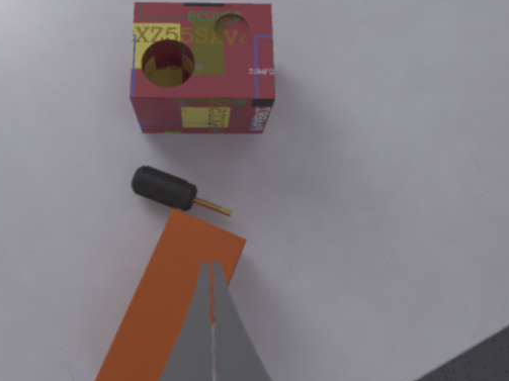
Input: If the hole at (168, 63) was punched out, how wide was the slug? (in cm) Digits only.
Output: 3.8
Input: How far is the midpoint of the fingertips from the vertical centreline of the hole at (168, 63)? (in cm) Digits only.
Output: 15.4
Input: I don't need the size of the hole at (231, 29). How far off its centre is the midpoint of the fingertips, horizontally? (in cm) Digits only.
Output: 18.0
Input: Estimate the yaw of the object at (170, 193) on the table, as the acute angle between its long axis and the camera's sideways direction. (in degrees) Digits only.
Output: 20
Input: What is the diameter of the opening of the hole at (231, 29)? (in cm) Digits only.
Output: 2.5
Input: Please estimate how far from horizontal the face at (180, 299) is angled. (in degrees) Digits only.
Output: 0
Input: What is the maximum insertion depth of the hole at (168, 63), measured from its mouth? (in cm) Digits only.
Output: 4.1
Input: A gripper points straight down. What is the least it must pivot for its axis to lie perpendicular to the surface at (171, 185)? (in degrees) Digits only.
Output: 8
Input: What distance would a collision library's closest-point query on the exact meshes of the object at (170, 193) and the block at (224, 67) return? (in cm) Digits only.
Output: 3.1
